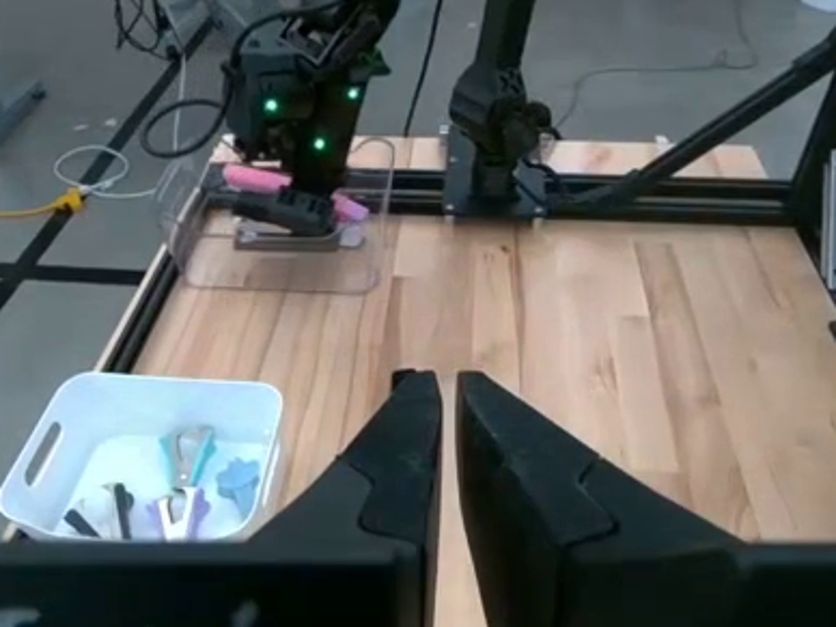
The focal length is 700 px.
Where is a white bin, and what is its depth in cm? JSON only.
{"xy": [110, 416], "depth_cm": 62.0}
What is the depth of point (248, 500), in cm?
56.2
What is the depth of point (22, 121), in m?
2.938
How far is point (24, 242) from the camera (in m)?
2.298
